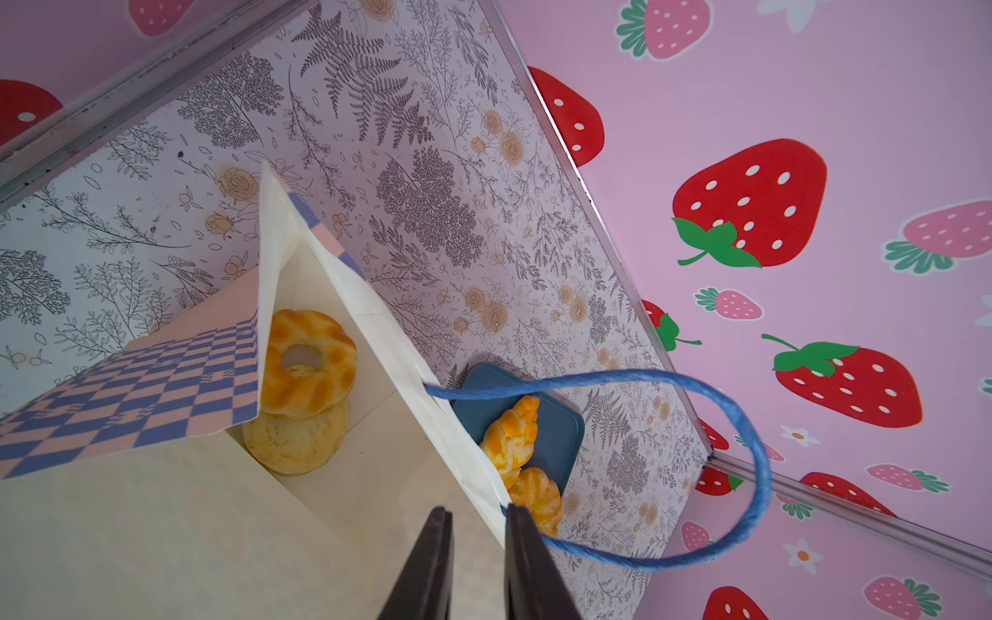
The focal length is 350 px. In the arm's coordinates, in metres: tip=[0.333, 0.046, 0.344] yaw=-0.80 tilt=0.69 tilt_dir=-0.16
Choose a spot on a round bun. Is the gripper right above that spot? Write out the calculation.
Round bun: pixel (301, 390)
Going straight down, the gripper lands at: (320, 359)
Offset right in the picture ≈ -0.019 m
Offset up in the picture ≈ -0.021 m
Picture right, in the arm's axes = (cos(yaw), sin(yaw)) = (cos(-0.80), sin(-0.80)) = (0.697, -0.717)
Picture up, in the arm's axes = (-sin(yaw), cos(yaw)) = (0.717, 0.697)
Move = offset right * picture right + offset up * picture up = -0.019 * (0.697, -0.717) + (-0.021) * (0.717, 0.697) = (-0.028, -0.001) m
New position = tip + move = (0.333, 0.046) + (-0.028, -0.001) = (0.305, 0.045) m
Length of the move = sqrt((-0.028)^2 + (-0.001)^2) = 0.028 m
Lined up (within 0.02 m)? 0.028 >= 0.02, so no
